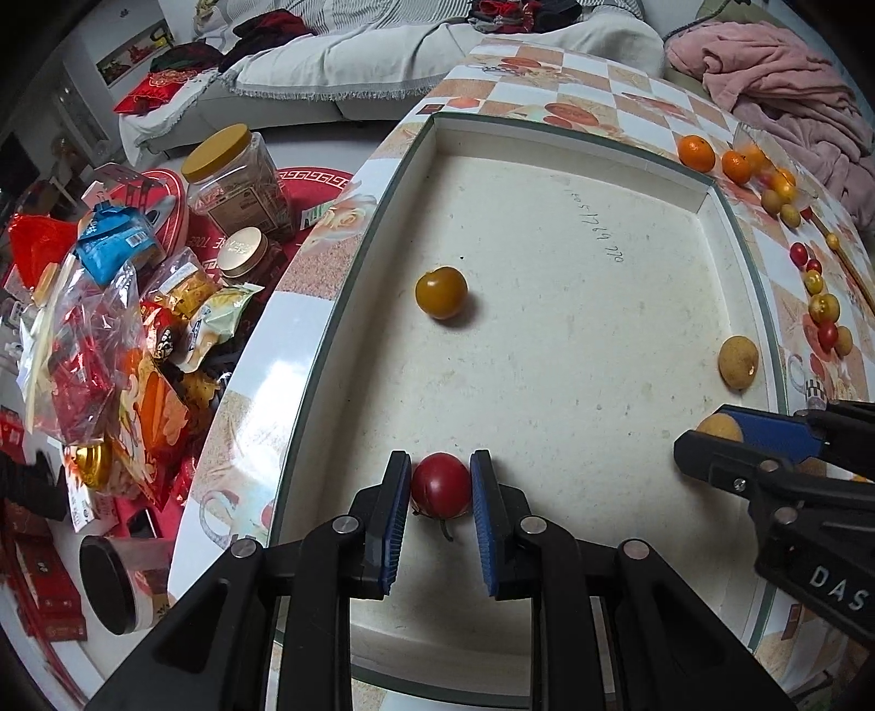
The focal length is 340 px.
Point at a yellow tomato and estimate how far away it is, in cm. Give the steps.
Location: (440, 292)
Opposite edges: (416, 304), (467, 284)
Size in pixels = sqrt((467 - 416)**2 + (304 - 284)**2) = 55 px
Real size ~ 2.3 cm
Depth = focal length * real size / size in pixels = 340 * 2.3 / 55 = 14.2 cm
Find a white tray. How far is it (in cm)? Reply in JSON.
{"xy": [547, 143], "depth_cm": 18.1}
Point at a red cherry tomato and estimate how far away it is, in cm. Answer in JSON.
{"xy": [440, 484], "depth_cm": 11.1}
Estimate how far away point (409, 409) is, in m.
0.142
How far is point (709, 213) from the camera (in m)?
0.167
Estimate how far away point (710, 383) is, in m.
0.136
